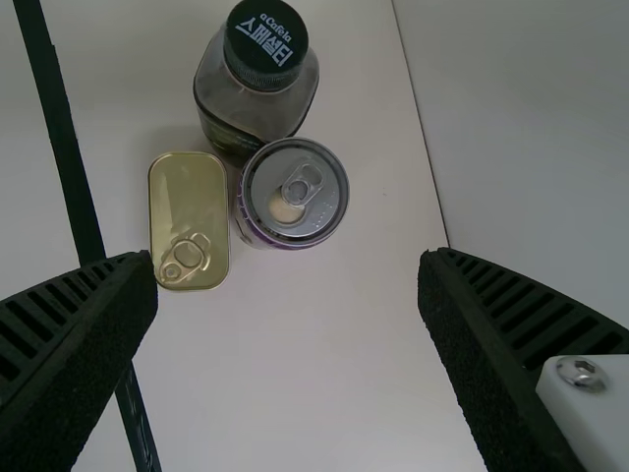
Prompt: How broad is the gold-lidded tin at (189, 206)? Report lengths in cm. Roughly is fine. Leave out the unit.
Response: 5

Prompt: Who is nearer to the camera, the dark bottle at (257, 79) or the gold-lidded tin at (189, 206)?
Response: dark bottle

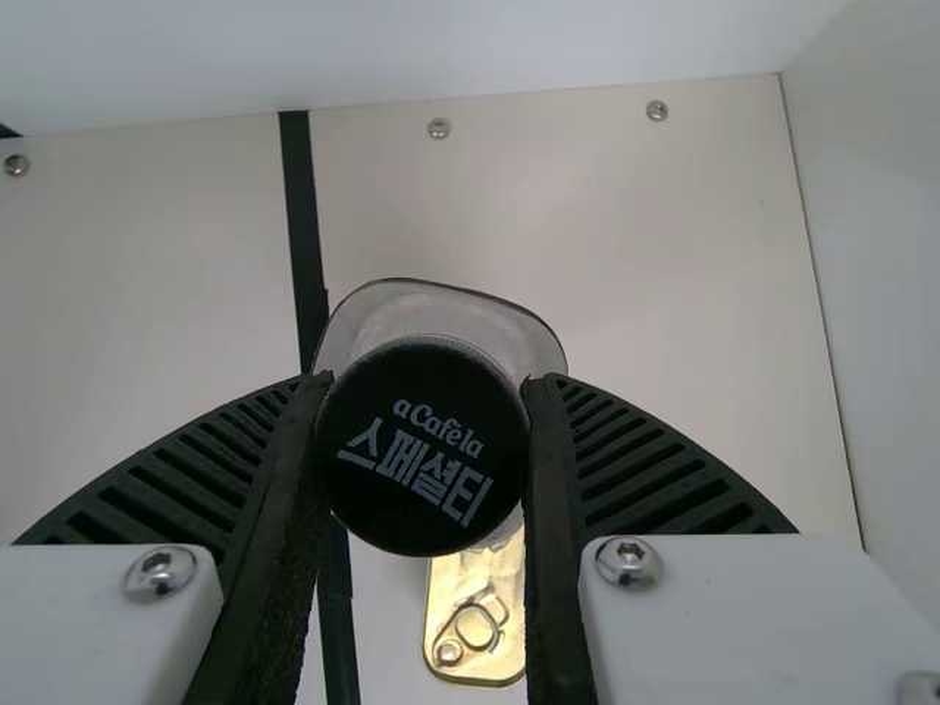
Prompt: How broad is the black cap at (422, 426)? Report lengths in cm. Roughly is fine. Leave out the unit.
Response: 4

